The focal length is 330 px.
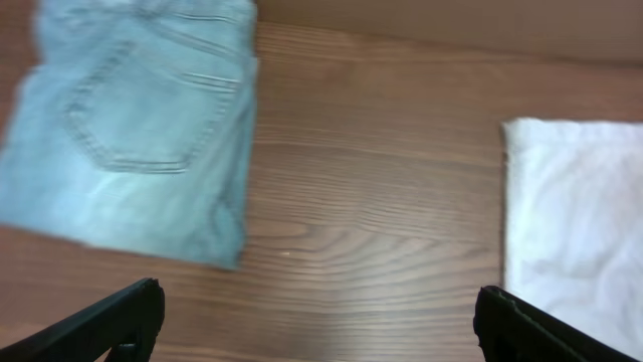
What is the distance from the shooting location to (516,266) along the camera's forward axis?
1.074 feet

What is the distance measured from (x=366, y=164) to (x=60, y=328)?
1.032 ft

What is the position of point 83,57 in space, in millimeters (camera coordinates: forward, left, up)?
(311, 231, 119)

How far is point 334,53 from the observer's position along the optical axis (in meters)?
0.405

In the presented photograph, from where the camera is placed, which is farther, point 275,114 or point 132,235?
point 275,114

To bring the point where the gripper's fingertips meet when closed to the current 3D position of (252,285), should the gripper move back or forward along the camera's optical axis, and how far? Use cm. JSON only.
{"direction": "forward", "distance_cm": 21.8}

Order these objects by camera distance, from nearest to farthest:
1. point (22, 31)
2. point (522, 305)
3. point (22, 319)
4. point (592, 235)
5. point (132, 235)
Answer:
point (522, 305)
point (132, 235)
point (22, 319)
point (592, 235)
point (22, 31)

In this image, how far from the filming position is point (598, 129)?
383 mm

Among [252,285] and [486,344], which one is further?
[252,285]

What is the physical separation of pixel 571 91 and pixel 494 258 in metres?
0.243

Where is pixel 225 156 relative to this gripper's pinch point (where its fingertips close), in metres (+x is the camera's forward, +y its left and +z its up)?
(0.210, 0.091, 0.058)

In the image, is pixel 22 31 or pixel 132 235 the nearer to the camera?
pixel 132 235

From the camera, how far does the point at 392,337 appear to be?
0.302m

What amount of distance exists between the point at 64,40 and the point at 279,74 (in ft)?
0.701

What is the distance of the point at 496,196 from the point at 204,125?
312 mm

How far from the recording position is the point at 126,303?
78 mm

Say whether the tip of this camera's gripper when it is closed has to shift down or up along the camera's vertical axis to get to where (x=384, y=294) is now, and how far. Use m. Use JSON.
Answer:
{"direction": "down", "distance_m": 0.074}

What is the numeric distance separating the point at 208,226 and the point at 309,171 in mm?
124

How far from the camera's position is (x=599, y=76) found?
0.409 m

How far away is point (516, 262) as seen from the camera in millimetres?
329

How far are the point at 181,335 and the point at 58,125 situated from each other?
0.216m

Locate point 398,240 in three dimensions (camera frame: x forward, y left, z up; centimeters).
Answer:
(33.2, -7.6, -6.0)

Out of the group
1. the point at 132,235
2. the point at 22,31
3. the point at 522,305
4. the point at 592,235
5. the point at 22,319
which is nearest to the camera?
the point at 522,305

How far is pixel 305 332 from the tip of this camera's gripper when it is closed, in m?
0.232

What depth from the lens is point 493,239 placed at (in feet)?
1.102

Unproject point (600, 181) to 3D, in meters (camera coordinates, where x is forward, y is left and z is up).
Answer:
(0.361, -0.310, 0.001)

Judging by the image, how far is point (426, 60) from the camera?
1.334 ft
